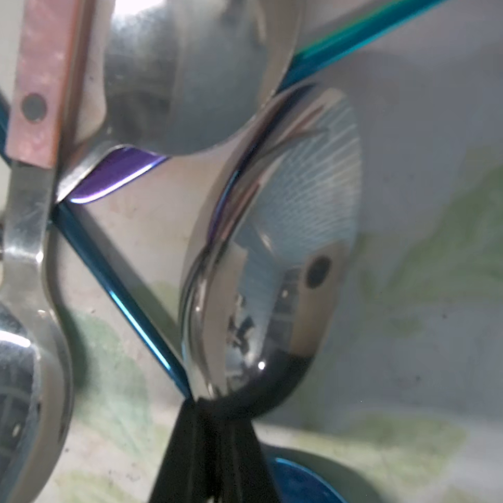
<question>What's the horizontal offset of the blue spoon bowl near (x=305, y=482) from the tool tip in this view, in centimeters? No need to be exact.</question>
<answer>right by 3</answer>
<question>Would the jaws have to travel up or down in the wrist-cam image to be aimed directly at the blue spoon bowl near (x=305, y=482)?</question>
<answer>down</answer>
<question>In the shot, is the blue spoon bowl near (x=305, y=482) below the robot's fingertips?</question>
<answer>yes</answer>
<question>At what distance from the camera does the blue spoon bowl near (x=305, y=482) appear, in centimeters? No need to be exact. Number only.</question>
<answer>10</answer>
